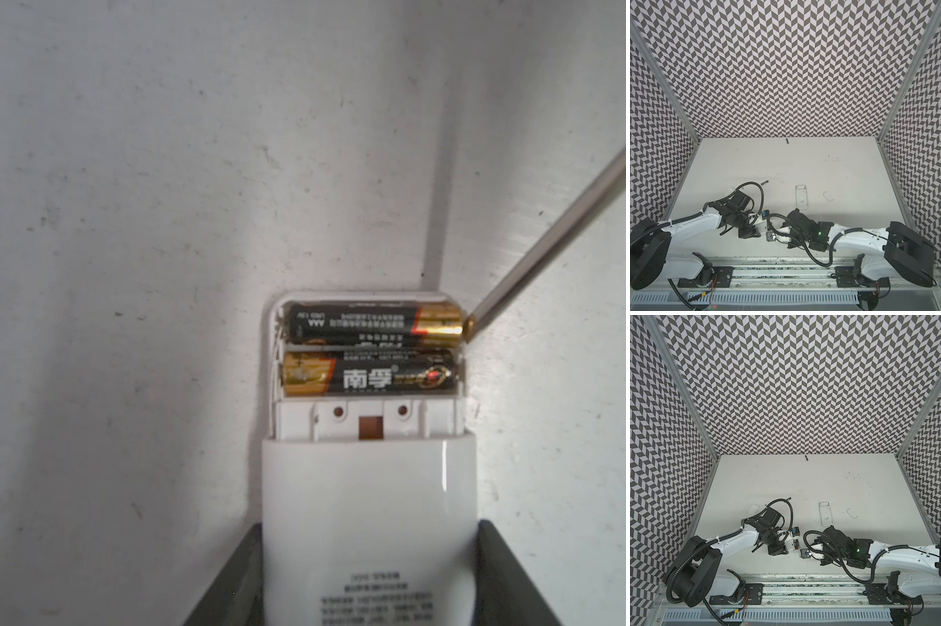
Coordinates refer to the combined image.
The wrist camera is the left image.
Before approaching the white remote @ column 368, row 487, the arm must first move 0.2 cm to the right and 2.6 cm up.
